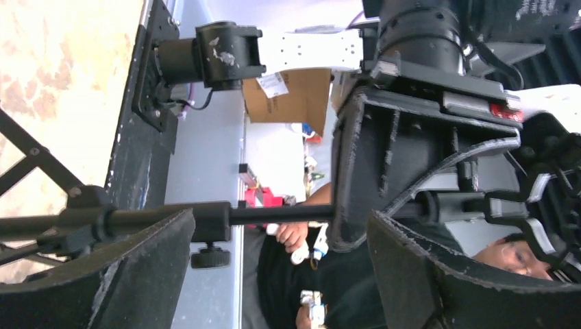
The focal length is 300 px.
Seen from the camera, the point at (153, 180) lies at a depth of 0.398 m.
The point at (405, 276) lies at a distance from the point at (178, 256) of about 0.091 m.
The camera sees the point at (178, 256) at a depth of 0.126 m.
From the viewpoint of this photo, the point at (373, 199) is 0.164 m away.
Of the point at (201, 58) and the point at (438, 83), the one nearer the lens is the point at (438, 83).
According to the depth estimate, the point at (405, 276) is 0.096 m from the camera.
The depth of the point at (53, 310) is 0.060 m.
